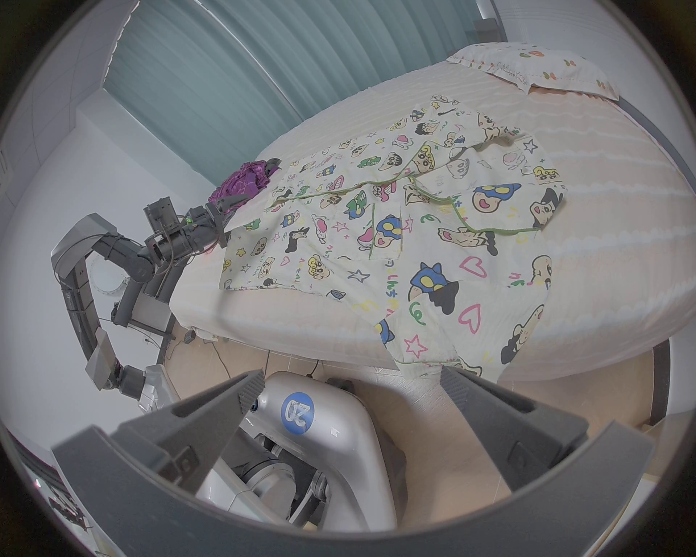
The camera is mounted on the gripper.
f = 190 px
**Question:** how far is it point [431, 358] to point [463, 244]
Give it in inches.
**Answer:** about 4.6 inches

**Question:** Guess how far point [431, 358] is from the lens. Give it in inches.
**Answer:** about 6.9 inches

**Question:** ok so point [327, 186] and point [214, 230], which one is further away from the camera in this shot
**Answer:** point [327, 186]

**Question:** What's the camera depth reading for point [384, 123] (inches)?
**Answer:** about 16.3 inches

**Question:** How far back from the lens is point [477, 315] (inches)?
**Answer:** about 5.2 inches

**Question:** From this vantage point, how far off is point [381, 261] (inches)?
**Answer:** about 8.4 inches

